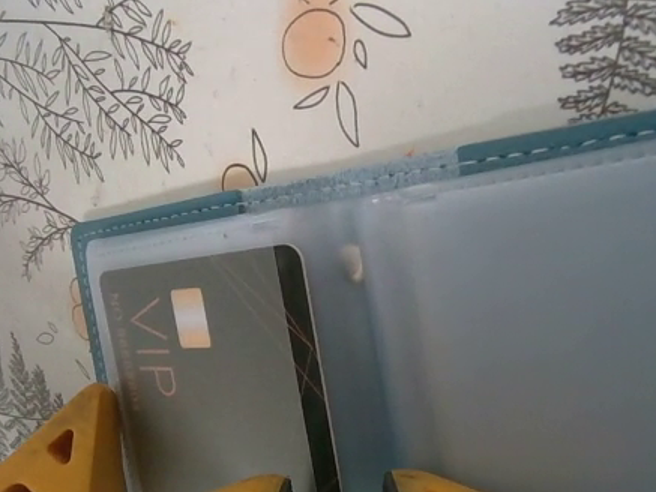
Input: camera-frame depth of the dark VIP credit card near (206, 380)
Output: Estimated at 113 millimeters.
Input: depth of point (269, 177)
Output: Estimated at 109 millimeters.
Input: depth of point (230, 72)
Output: Estimated at 111 millimeters.
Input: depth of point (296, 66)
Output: Estimated at 102 millimeters.
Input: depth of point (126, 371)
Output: Estimated at 128 millimeters.
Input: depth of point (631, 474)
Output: Estimated at 74 millimeters.
